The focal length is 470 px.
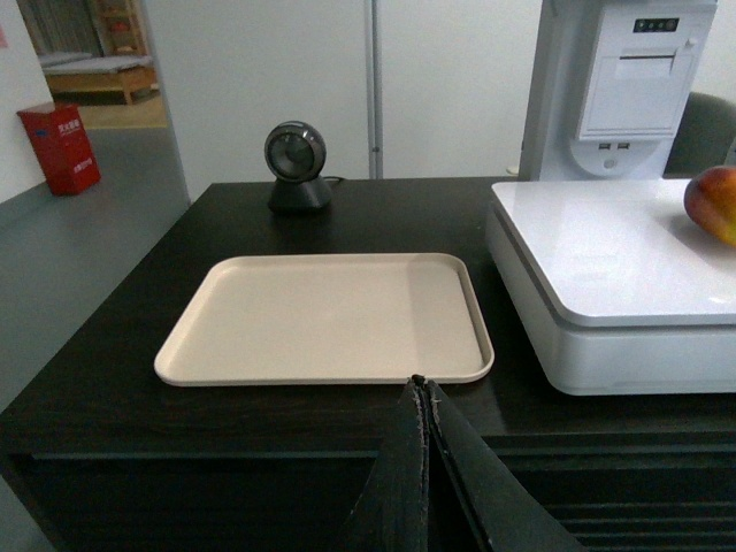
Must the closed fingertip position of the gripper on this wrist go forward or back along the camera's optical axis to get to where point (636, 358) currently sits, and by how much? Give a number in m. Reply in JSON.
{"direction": "forward", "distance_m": 0.239}

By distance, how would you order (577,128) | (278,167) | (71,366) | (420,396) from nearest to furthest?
(420,396) → (71,366) → (577,128) → (278,167)

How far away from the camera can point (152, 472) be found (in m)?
0.36

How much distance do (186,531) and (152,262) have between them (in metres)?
0.34

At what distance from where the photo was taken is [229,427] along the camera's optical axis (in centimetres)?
36.7

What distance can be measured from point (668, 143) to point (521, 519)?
699 mm

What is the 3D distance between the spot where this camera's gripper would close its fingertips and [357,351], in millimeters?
334

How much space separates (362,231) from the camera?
2.166ft

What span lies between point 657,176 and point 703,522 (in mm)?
453

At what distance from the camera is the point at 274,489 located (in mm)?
365

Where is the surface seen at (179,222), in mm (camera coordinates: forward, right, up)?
(699, -301, 95)

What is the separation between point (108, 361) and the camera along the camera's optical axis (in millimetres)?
430

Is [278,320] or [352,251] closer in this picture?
[278,320]

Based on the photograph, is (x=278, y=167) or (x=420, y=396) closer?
(x=420, y=396)

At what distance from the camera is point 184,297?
1.712 feet

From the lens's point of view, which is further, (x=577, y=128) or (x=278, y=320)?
(x=577, y=128)

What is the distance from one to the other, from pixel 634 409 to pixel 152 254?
577 mm

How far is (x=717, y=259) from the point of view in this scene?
387 millimetres

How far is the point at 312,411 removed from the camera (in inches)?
14.87

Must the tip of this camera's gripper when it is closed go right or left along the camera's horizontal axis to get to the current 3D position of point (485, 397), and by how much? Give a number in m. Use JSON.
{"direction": "right", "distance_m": 0.079}

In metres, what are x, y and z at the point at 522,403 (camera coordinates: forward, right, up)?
(0.374, 0.116, -0.096)

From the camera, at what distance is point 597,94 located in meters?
0.54

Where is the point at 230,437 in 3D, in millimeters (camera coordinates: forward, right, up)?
(359, -116, -119)

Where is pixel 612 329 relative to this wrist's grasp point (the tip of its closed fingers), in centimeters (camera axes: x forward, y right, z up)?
(23.5, 16.0, -1.0)

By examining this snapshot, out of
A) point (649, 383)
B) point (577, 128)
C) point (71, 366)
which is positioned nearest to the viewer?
point (649, 383)

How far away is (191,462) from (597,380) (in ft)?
1.04
